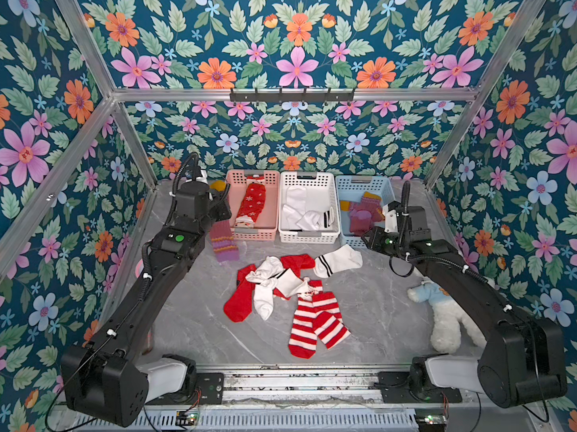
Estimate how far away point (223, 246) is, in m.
0.926
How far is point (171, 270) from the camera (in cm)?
50.3
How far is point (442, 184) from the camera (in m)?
1.187
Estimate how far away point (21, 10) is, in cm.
64.5
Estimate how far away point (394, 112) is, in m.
1.019
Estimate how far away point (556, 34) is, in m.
0.710
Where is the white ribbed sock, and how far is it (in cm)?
(271, 276), 92.1 cm
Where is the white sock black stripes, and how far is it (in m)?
(328, 216), 1.077 m
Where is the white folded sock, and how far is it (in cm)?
(346, 257), 99.1 cm
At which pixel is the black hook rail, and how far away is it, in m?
(303, 96), 0.932 m
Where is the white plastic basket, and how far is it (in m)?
(307, 213), 1.103 m
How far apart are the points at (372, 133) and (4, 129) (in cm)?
105.3
